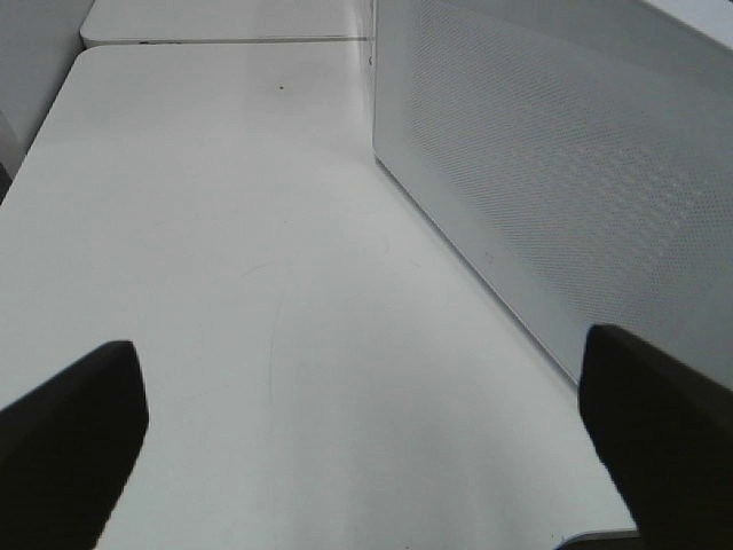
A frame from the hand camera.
- Which one's nearer, the spot at x=512, y=447 or the perforated panel at pixel x=573, y=172? Reply in plain English.
- That would be the perforated panel at pixel x=573, y=172.
- At what distance from the camera does the spot at x=435, y=254 appear (millimeters)? Roughly is fine. Reply in plain English.
- Its depth is about 488 mm.
- the depth at the spot at x=335, y=476 (millimeters)? Roughly is fine. Reply in plain English.
- The spot at x=335, y=476 sits about 366 mm away.
